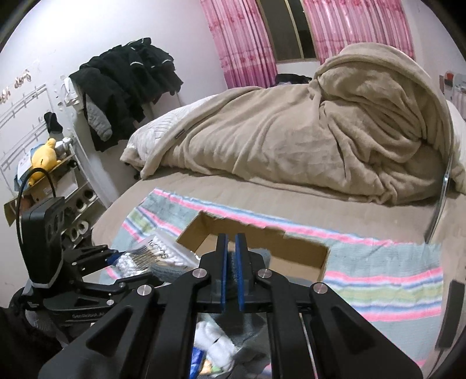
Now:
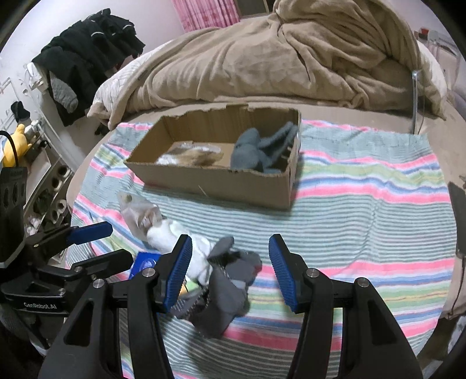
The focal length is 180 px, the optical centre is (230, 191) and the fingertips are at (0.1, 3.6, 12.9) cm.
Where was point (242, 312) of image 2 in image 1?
out of view
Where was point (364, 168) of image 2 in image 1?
[372, 293]
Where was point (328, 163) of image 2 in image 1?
[342, 285]
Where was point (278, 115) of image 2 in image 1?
[309, 247]
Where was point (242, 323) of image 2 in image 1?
out of view
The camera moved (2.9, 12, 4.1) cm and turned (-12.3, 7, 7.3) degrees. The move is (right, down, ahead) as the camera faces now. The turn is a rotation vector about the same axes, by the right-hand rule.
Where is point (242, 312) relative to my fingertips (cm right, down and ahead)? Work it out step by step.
Same point in image 1: out of view, so can't triangulate
Depth ≈ 13.8 cm
Right of the camera ≈ 1.1 cm
Down from the camera ≈ 11.1 cm
Offset = (right, down, depth) − fingertips = (1.1, 11.1, 13.8) − (0.1, 3.6, 12.9) = (1.0, 7.5, 0.9) cm
Would the fingertips close on that exact spot? no
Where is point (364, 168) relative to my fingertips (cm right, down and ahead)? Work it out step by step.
Same point in image 1: (372, 293)
Lens distortion: too large to triangulate
Depth ≈ 19.7 cm
Right of the camera ≈ 18.7 cm
Down from the camera ≈ -3.1 cm
Offset = (right, down, depth) − fingertips = (18.7, -3.1, 19.7) − (0.1, 3.6, 12.9) = (18.6, -6.7, 6.8) cm
Would the fingertips close on that exact spot? no
